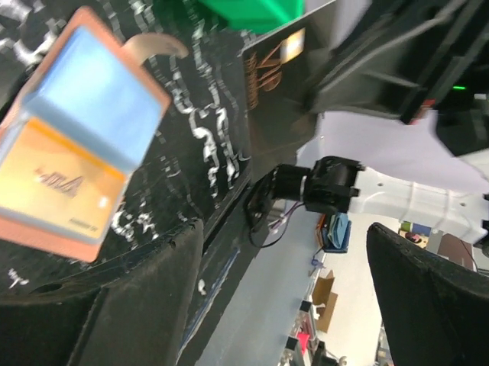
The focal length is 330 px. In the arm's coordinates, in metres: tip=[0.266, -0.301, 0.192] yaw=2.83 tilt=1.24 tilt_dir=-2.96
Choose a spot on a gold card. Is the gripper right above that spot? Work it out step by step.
Gold card: at (54, 184)
Spot straight below the gripper: (34, 175)
Error right in the picture: about 0.009 m
Error up in the picture: about -0.010 m
Picture right, in the arm's axes = (cos(yaw), sin(yaw)) = (cos(2.83), sin(2.83)) = (-0.952, 0.307)
Picture up, in the arm's axes = (-sin(yaw), cos(yaw)) = (-0.307, -0.952)
Move = error right * picture right + error up * picture up = 0.009 * (-0.952, 0.307) + (-0.010) * (-0.307, -0.952) = (-0.005, 0.012) m
New position = tip + move = (0.266, -0.301) + (-0.005, 0.012) = (0.261, -0.289) m
Distance to move = sqrt((-0.005)^2 + 0.012^2) = 0.013 m
Lined up (within 0.02 m)? 0.013 < 0.02, so yes
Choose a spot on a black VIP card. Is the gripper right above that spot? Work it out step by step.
Black VIP card: at (288, 53)
Spot straight below the gripper: (34, 175)
Error right in the picture: about 0.017 m
Error up in the picture: about 0.072 m
Picture right, in the arm's axes = (cos(yaw), sin(yaw)) = (cos(2.83), sin(2.83)) = (-0.952, 0.307)
Picture up, in the arm's axes = (-sin(yaw), cos(yaw)) = (-0.307, -0.952)
Move = error right * picture right + error up * picture up = 0.017 * (-0.952, 0.307) + 0.072 * (-0.307, -0.952) = (-0.038, -0.063) m
New position = tip + move = (0.266, -0.301) + (-0.038, -0.063) = (0.228, -0.364) m
Distance to move = sqrt((-0.038)^2 + (-0.063)^2) = 0.074 m
Lined up (within 0.02 m)? 0.074 >= 0.02, so no
